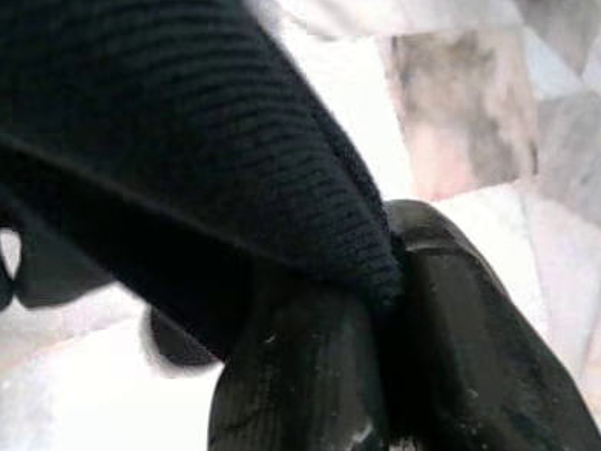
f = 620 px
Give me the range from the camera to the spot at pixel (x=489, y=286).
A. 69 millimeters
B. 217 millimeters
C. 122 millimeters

A. 69 millimeters

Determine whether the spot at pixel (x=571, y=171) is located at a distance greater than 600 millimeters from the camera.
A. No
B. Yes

B. Yes

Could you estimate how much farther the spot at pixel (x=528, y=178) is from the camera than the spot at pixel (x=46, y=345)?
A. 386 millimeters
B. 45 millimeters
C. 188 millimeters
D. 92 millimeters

A. 386 millimeters

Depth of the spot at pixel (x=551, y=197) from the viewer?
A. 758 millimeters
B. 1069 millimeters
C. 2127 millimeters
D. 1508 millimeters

B. 1069 millimeters

